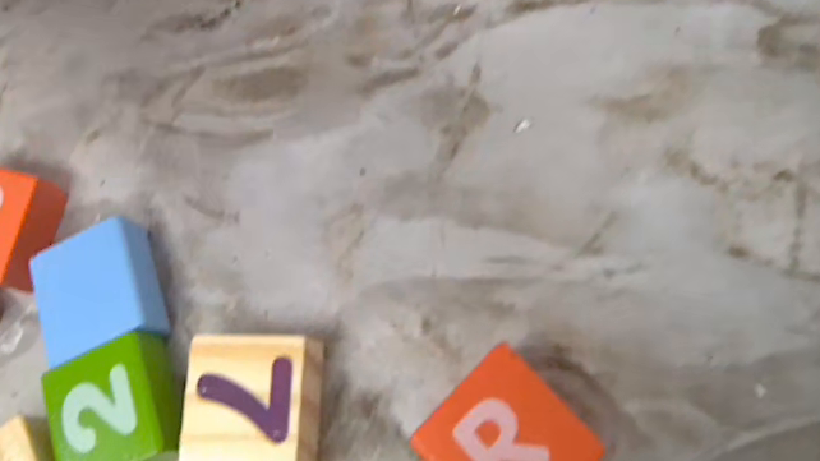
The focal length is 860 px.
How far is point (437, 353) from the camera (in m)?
0.204
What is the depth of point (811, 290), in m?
0.183
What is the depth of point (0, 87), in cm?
27.3
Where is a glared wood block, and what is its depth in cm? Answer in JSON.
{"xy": [256, 376], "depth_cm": 20.2}
